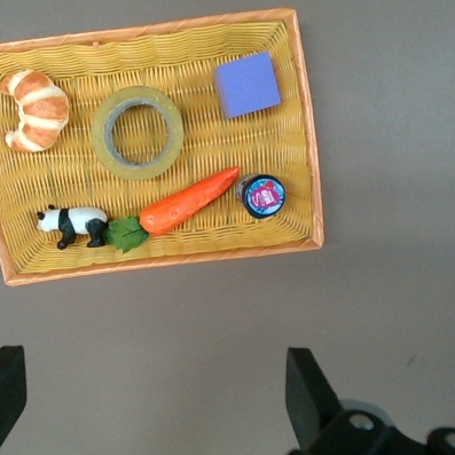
Prompt: left or right to line up w/ the tape @ (130, 97)?
Options: right | left
Response: left

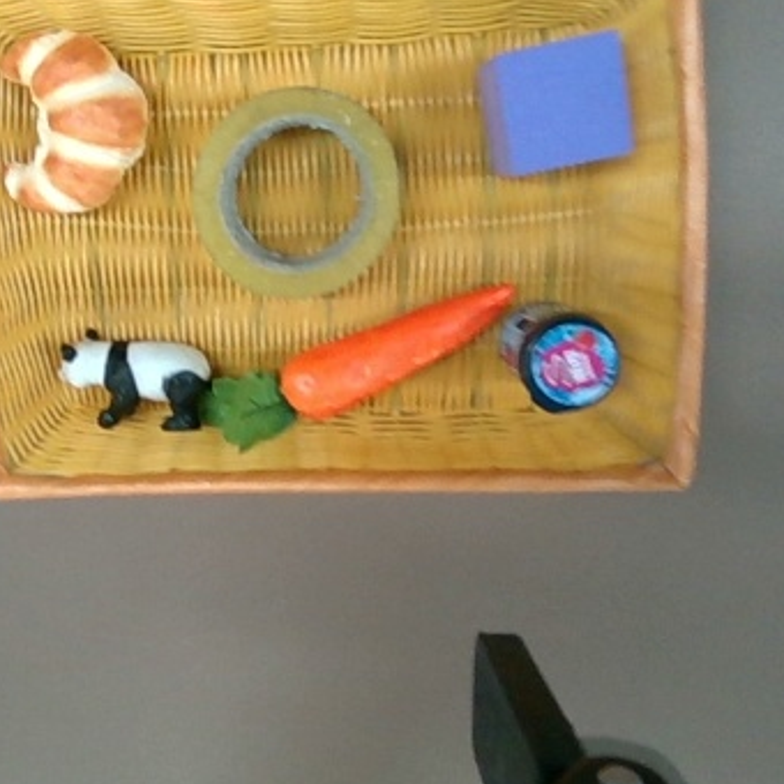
Prompt: left or right to line up w/ the basket @ (393, 28)?
Options: right | left
Response: right

